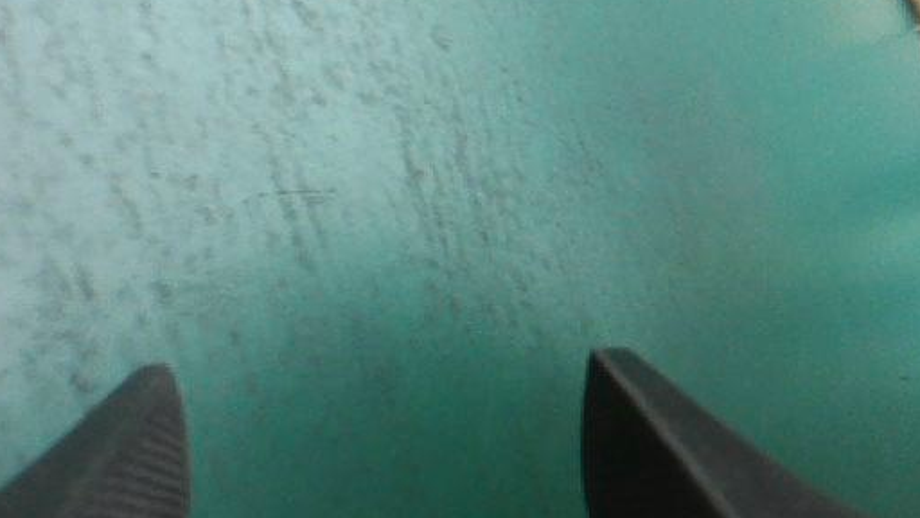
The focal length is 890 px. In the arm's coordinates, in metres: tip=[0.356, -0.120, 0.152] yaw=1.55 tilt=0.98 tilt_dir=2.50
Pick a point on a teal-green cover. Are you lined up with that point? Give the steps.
Teal-green cover: pixel (347, 72)
Spot straight below the gripper: (97, 474)
Gap right in the picture ≈ 0.071 m
Gap up in the picture ≈ 0.119 m
Picture right, in the arm's axes = (cos(yaw), sin(yaw)) = (cos(1.55), sin(1.55)) = (0.021, 1.000)
Picture up, in the arm's axes = (-sin(yaw), cos(yaw)) = (-1.000, 0.021)
Move = gap right × picture right + gap up × picture up = 0.071 × (0.021, 1.000) + 0.119 × (-1.000, 0.021) = (-0.118, 0.073) m
New position = tip + move = (0.356, -0.120) + (-0.118, 0.073) = (0.238, -0.047) m
Length of the move = √((-0.118)² + 0.073²) = 0.139 m
Lined up (within 0.02 m)? 0.139 ≥ 0.02, so no
